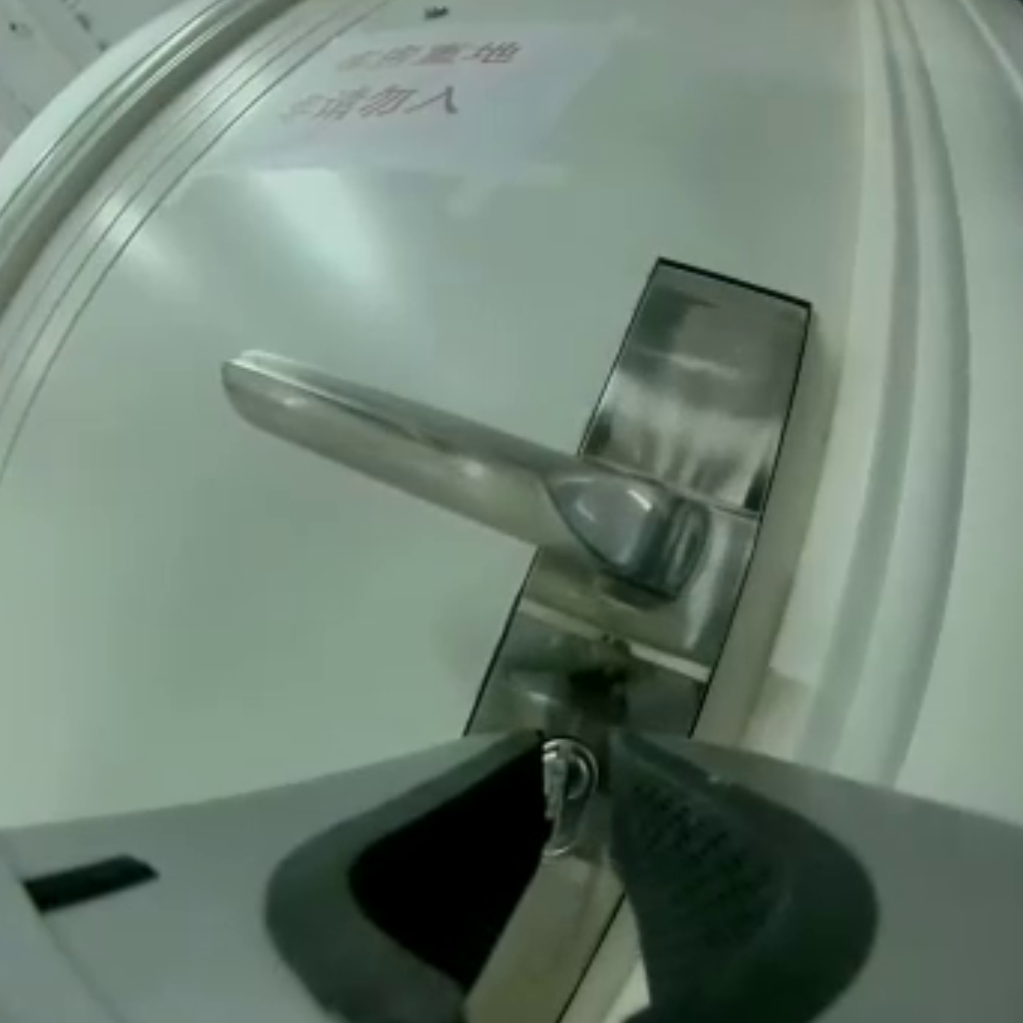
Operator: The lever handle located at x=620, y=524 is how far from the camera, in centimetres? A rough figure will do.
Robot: That's 9 cm.
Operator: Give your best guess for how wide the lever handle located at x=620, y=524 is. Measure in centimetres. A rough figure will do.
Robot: 2 cm wide.
